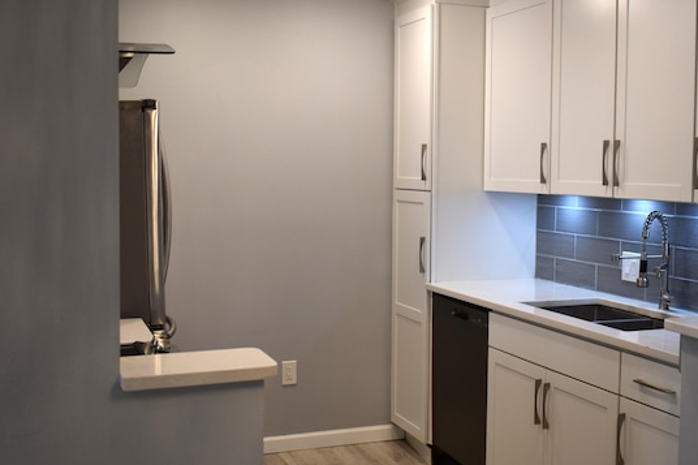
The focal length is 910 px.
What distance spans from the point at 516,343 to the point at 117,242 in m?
2.06

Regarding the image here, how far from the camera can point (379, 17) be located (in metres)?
4.57

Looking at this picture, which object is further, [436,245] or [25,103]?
[436,245]

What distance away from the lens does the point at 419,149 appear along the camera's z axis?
433cm

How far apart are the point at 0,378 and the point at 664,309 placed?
249 centimetres

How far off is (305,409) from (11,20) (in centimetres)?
312

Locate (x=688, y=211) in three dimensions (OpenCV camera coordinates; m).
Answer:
(1.28, -0.08, 3.42)

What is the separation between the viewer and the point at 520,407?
3555mm

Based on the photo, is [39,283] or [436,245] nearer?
[39,283]

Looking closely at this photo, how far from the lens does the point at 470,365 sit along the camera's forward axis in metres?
3.94

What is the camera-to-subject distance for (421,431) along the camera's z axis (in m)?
4.38

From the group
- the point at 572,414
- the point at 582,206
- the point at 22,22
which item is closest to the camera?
the point at 22,22

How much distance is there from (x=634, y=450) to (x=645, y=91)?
1.24 m

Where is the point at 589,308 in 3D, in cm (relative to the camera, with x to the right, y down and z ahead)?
(100, 32, 380)

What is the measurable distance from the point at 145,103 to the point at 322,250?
176 centimetres

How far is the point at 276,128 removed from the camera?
444 cm

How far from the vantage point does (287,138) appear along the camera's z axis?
14.6 feet

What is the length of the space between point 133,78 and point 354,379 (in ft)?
6.90

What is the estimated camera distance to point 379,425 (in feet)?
15.6

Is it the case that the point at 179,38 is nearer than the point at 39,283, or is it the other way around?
the point at 39,283

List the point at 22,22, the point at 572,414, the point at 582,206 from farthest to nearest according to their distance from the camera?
the point at 582,206
the point at 572,414
the point at 22,22

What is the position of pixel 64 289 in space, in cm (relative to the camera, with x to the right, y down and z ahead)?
(-58, 12, 188)

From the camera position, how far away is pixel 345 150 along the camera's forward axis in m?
4.57
